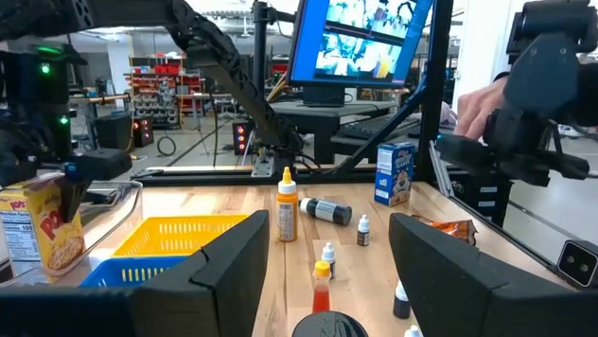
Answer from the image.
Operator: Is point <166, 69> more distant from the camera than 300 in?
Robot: no
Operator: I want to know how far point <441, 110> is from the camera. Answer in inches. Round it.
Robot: ~29 in
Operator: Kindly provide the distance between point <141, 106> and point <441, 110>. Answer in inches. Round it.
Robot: ~150 in
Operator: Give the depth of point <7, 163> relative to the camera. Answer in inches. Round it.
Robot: ~13 in
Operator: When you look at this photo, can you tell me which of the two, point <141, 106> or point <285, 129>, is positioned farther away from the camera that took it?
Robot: point <141, 106>
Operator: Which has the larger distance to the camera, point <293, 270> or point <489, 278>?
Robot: point <293, 270>
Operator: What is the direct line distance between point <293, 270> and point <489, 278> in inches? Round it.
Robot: ~14 in
